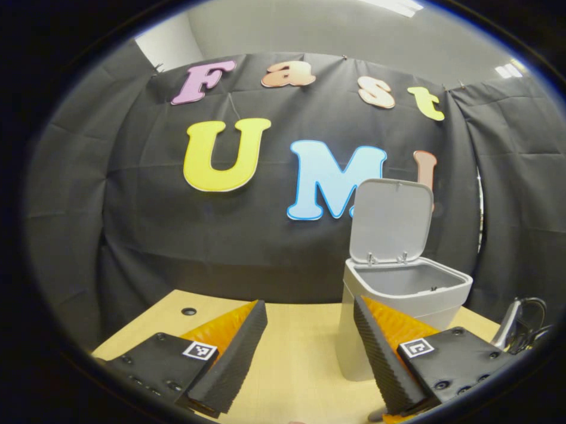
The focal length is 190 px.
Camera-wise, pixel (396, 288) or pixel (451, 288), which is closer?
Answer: pixel (451, 288)
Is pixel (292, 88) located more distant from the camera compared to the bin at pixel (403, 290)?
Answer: yes
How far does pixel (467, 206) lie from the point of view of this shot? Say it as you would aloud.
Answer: sixty-seven centimetres
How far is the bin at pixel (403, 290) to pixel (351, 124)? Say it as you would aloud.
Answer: seventy-one centimetres
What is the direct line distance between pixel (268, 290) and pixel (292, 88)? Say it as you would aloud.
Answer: ninety-seven centimetres
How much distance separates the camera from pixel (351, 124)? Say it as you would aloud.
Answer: sixty-seven centimetres
